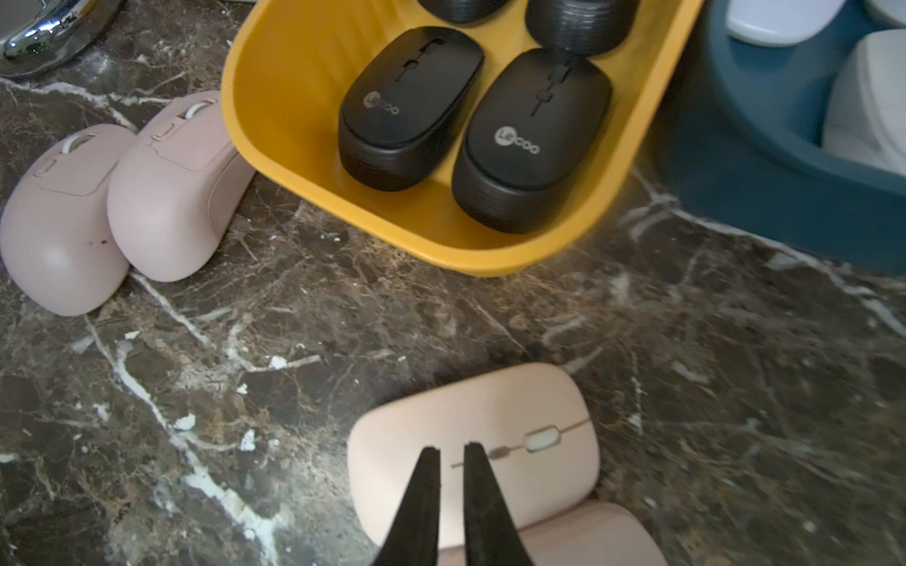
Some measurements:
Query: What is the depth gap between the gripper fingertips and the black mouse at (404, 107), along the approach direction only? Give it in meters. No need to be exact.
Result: around 0.11 m
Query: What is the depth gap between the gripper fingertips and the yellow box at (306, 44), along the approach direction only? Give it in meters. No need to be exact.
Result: around 0.12 m
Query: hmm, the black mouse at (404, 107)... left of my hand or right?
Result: left
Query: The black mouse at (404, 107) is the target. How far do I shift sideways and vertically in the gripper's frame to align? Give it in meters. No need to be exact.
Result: 0.02 m left, 0.09 m up
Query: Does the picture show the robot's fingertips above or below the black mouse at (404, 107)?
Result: below
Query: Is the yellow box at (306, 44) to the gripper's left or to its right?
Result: left
